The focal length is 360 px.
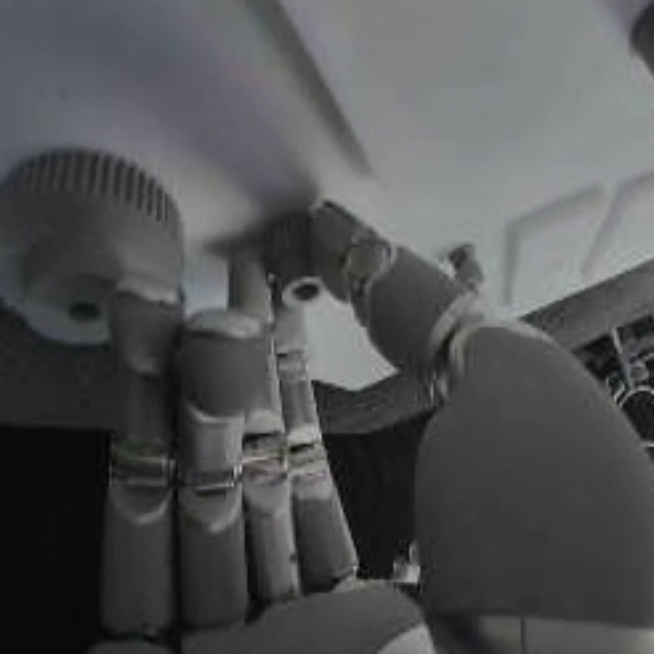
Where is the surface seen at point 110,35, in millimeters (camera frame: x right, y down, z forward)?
(-43, -47, 56)

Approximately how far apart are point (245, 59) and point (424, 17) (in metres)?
0.038

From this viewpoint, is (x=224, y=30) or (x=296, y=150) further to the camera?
(x=296, y=150)

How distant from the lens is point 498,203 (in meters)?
0.137

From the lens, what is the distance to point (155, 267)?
9.1 centimetres

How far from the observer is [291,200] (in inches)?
4.51

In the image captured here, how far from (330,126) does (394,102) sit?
0.069ft

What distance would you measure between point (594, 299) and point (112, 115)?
416 millimetres

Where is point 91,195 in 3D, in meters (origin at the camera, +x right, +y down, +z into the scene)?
(-0.056, -0.026, 0.074)

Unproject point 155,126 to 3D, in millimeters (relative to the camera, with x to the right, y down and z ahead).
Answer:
(-41, -39, 78)

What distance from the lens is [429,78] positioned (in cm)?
7.3

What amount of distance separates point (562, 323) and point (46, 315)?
45.5 cm

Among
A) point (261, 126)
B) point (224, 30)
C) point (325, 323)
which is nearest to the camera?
point (224, 30)

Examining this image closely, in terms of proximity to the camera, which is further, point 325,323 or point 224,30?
point 325,323

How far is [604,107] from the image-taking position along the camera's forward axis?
0.089 m

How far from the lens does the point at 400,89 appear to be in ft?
0.243

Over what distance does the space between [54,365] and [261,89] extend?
0.157 m

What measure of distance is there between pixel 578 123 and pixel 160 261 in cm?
13.4

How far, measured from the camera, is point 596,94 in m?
0.083

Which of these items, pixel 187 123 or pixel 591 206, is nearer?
pixel 187 123

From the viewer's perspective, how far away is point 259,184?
10.5cm

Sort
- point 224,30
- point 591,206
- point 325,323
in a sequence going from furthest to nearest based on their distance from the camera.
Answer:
point 325,323 > point 591,206 > point 224,30

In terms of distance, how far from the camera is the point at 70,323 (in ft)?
0.303
